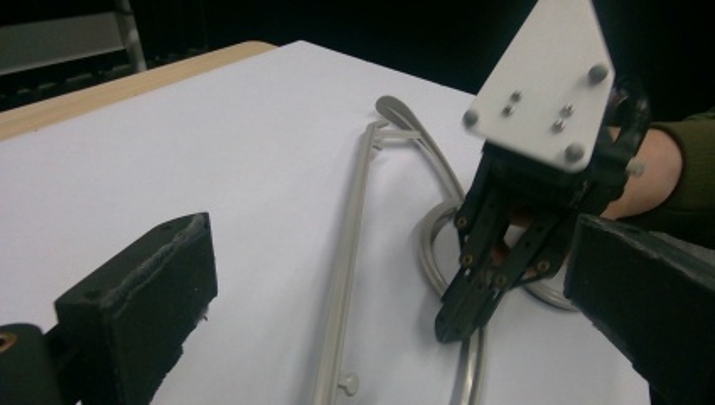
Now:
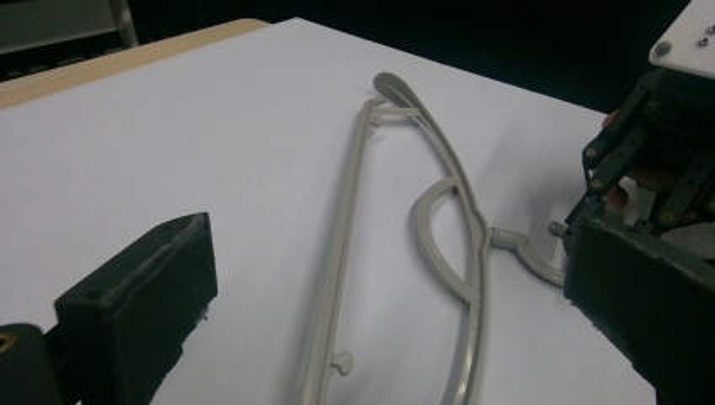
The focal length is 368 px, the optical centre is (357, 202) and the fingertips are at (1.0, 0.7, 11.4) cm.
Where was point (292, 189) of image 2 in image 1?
[297, 211]
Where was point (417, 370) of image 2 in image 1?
[420, 391]
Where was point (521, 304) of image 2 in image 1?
[520, 325]
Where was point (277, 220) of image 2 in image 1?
[282, 240]
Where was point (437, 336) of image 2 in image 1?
[439, 358]
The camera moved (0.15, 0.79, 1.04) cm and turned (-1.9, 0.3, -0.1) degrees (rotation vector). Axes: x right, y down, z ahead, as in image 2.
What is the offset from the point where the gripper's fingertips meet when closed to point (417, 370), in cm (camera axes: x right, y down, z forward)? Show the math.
In image 1: (420, 391)
Lens distortion: small
Without the rotation = (420, 391) rotated by (1.9, -0.3, 0.1) degrees = (417, 376)
Disparity in y = 376 − 370 = 6 px, too small to triangulate
Depth by eye ≈ 19.1 cm
Right of the camera = (x − centre x) × depth ÷ focal length = (417 − 357) × 19.1 ÷ 368 = 3.1 cm
Down from the camera = (y − centre y) × depth ÷ focal length = (370 − 202) × 19.1 ÷ 368 = 8.7 cm
Offset = (right, down, depth) − fingertips = (3.1, 8.7, 19.1) − (1.0, 0.7, 11.4) = (2.1, 8.0, 7.7) cm
If I closed now, would that point be between the fingertips? no
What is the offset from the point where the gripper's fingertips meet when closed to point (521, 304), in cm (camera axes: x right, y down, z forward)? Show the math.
In image 1: (520, 325)
Lens distortion: small
Without the rotation = (520, 325) rotated by (1.9, -0.3, 0.1) degrees = (516, 312)
Disparity in y = 312 − 304 = 8 px, too small to triangulate
Depth by eye ≈ 23.0 cm
Right of the camera ≈ 10.4 cm
Down from the camera ≈ 6.4 cm
Offset = (right, down, depth) − fingertips = (10.4, 6.4, 23.0) − (1.0, 0.7, 11.4) = (9.4, 5.7, 11.6) cm
If I closed now, would that point be between the fingertips? no
